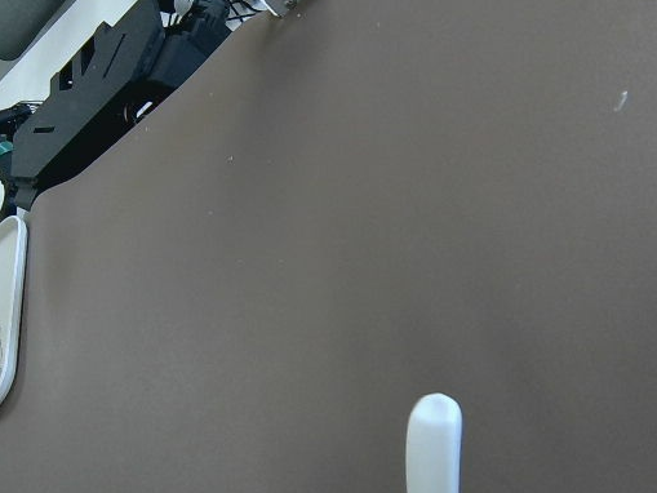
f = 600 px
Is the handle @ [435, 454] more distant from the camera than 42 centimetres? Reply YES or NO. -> NO
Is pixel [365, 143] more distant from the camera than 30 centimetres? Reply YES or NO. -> YES
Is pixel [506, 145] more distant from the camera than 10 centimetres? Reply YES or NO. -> YES
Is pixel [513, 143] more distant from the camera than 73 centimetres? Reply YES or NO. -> NO
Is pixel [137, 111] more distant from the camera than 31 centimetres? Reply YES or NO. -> YES
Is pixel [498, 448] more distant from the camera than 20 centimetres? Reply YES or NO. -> YES
